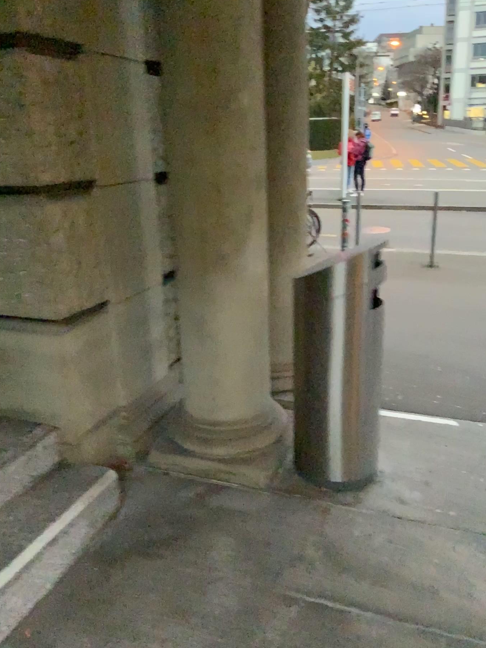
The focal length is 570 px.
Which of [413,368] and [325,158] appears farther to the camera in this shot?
[413,368]

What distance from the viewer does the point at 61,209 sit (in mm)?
2149

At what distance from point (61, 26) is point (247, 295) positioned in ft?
3.97

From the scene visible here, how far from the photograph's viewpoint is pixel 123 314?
102 inches

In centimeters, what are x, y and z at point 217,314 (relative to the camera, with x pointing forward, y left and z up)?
(238, 11, 4)

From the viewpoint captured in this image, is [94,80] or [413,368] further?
[413,368]

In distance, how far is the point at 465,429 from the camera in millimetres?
2927

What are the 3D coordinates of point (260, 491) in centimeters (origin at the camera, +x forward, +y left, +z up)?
(244, -8, -71)

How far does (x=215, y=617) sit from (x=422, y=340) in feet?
10.9

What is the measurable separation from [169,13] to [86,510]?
6.21 feet

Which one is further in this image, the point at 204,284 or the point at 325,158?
the point at 325,158

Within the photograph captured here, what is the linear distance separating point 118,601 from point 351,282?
137 centimetres

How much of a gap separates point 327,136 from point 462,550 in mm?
2003

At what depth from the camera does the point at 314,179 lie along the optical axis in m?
2.90

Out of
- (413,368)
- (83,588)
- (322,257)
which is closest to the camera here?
(83,588)

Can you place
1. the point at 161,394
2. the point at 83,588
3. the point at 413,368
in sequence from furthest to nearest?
1. the point at 413,368
2. the point at 161,394
3. the point at 83,588

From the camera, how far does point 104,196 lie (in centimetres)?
235

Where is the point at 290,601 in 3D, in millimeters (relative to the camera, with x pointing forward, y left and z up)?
(1849, -152, -893)

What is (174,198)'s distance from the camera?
2.35m

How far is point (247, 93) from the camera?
2127 mm

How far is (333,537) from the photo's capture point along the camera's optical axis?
2143 mm

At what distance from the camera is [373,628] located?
1739mm

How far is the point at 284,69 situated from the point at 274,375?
4.58 feet
